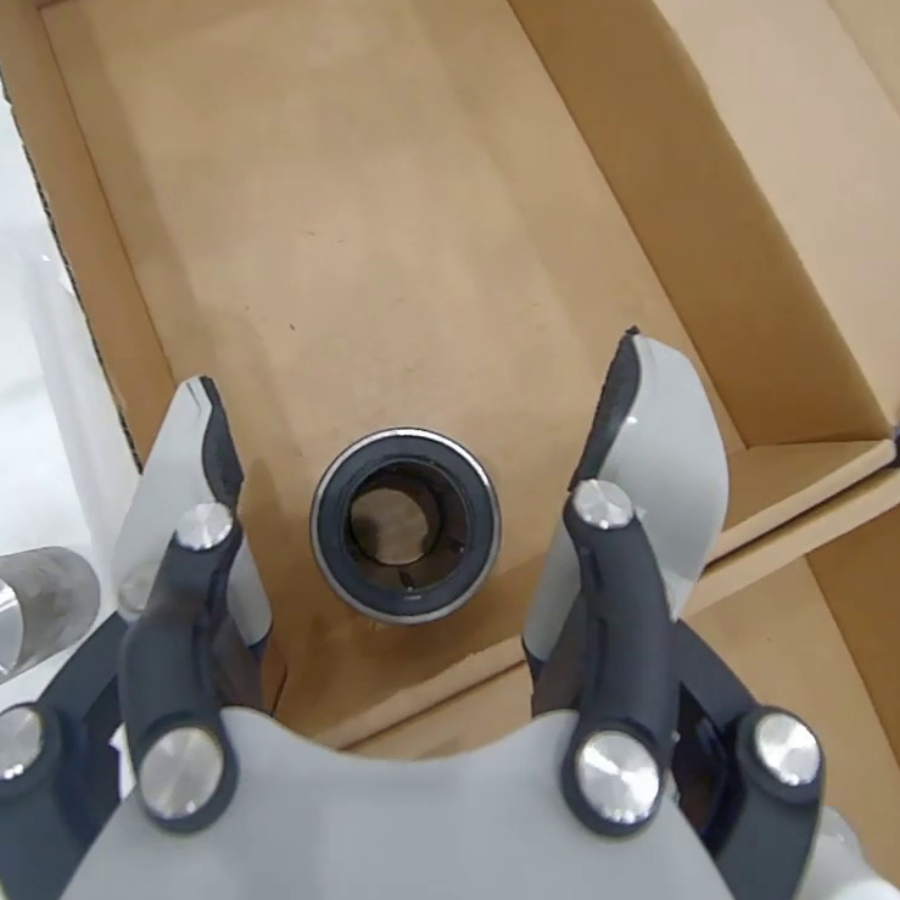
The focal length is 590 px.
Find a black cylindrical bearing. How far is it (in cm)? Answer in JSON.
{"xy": [404, 510], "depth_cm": 21.5}
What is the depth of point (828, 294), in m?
0.18
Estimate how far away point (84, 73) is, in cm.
24.6
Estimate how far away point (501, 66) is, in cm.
25.9
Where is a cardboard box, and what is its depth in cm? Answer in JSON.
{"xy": [400, 82], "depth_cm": 25.5}
